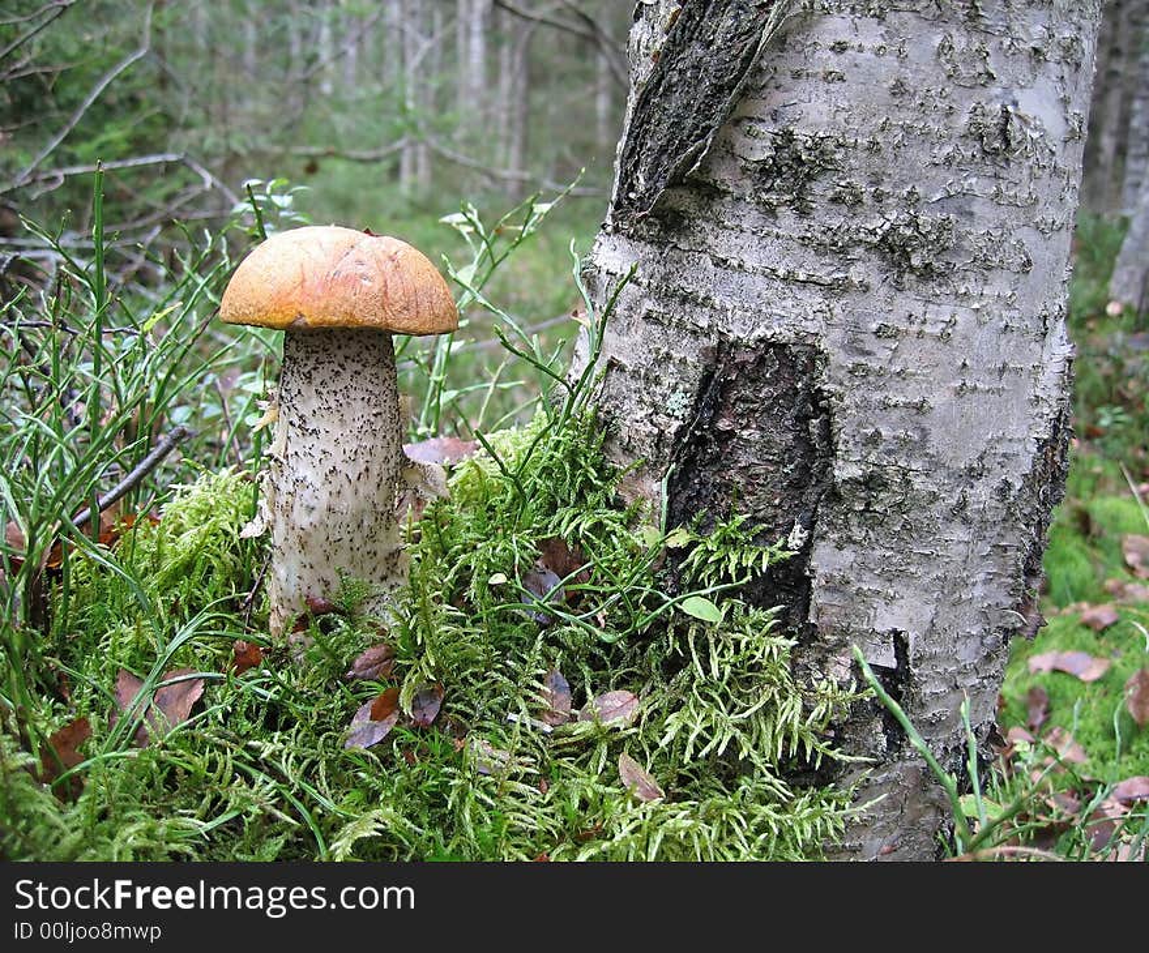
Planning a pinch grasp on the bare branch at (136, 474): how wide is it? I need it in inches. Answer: Around 0.2in, I'd say.
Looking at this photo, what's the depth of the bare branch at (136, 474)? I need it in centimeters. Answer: 44.9cm or so.
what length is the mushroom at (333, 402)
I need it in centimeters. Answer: 13.3cm, roughly.
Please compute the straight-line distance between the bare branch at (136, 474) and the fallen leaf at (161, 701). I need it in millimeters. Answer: Around 98mm.
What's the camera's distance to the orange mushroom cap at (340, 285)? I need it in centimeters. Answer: 37.9cm.
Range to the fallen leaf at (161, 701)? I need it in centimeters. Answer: That's 39.9cm.
